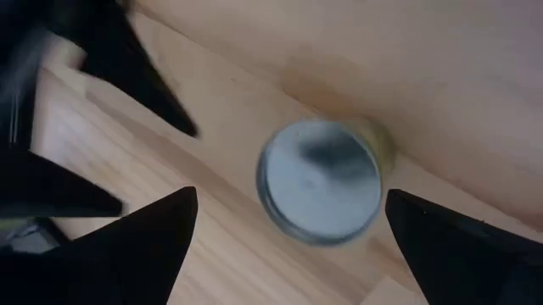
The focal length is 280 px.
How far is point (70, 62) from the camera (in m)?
0.382
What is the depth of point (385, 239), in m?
0.227
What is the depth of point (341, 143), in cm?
13.4
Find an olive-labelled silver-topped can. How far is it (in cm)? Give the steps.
Pixel: (327, 161)
Opposite edges: (323, 121), (328, 245)
Size in the image = sqrt((328 - 323)**2 + (245 - 121)**2) = 124 px
Physical size ~ 6.7 cm
Distance from the camera = focal length * physical size / size in the image = 280 * 6.7 / 124 = 15.1 cm
